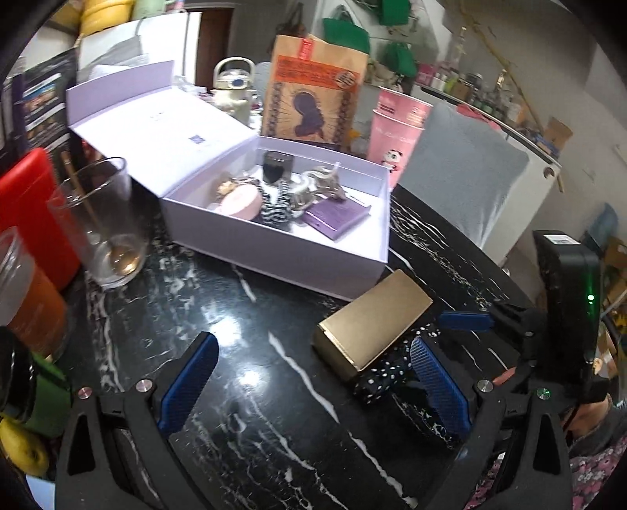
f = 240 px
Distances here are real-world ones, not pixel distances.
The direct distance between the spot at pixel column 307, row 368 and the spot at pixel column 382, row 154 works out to 325 mm.
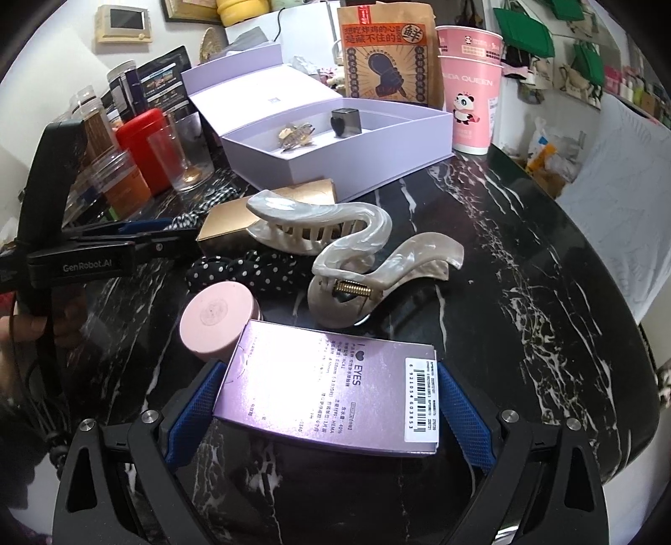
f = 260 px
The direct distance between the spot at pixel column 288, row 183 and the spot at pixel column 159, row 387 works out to 177 mm.
